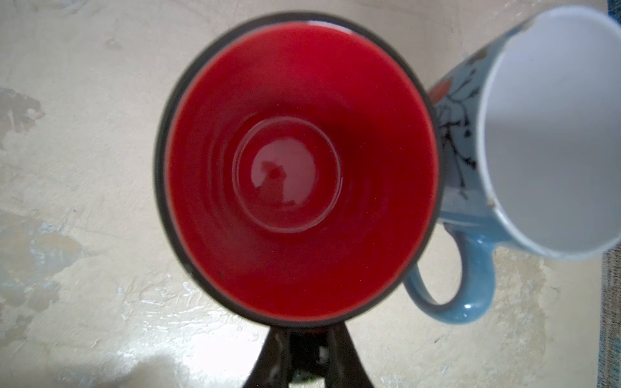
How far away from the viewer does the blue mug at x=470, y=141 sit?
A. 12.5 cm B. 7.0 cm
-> B
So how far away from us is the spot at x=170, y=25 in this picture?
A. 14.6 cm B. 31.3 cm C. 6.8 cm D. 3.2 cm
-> A
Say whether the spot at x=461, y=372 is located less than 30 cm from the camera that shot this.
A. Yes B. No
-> A
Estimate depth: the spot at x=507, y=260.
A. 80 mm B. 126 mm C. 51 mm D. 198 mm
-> D
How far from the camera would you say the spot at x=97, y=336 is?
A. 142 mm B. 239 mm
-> A
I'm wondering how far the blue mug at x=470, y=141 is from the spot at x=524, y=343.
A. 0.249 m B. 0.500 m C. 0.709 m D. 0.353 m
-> A
